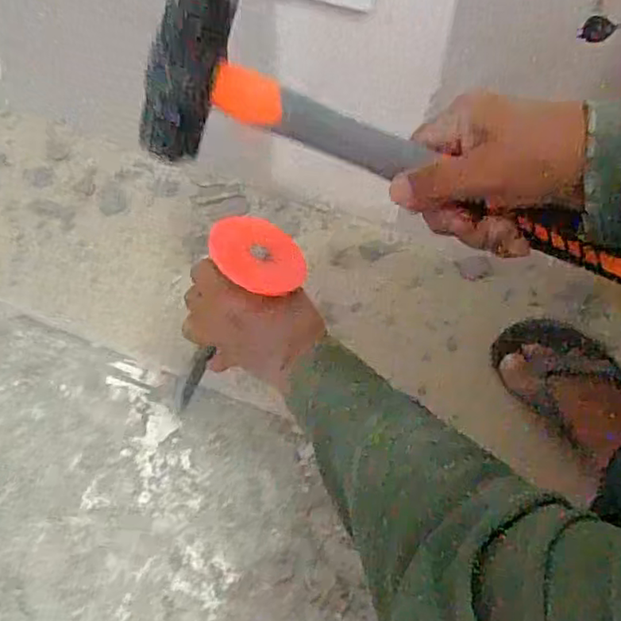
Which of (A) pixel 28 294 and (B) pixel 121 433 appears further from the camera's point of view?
(A) pixel 28 294

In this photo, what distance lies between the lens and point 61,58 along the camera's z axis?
0.770 m

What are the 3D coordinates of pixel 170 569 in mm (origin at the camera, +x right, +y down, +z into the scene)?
(-127, 236, 569)

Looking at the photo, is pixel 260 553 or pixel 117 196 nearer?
pixel 260 553

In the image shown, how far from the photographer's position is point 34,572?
1.845 feet

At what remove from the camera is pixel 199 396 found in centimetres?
65.6

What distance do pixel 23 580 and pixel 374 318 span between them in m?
0.434

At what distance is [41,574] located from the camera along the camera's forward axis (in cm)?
56.1

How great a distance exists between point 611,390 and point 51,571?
21.21 inches

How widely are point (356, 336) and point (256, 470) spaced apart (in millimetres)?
190

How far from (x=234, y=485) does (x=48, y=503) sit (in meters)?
0.178

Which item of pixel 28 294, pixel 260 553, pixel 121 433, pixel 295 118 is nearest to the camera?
pixel 295 118

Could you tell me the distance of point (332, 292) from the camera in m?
0.744

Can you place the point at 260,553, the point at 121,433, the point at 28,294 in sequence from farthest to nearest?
the point at 28,294 > the point at 121,433 > the point at 260,553

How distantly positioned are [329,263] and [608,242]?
434mm

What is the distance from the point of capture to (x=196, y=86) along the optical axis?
1.202ft

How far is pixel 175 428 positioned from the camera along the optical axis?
2.105ft

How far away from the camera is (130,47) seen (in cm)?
71.7

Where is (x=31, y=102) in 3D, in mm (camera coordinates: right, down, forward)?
(-376, -281, 842)

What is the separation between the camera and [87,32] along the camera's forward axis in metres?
0.726

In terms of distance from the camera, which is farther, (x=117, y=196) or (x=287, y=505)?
(x=117, y=196)

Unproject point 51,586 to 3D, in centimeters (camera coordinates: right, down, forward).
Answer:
(-23.1, 24.5, 55.6)

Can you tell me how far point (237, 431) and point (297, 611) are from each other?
0.179m
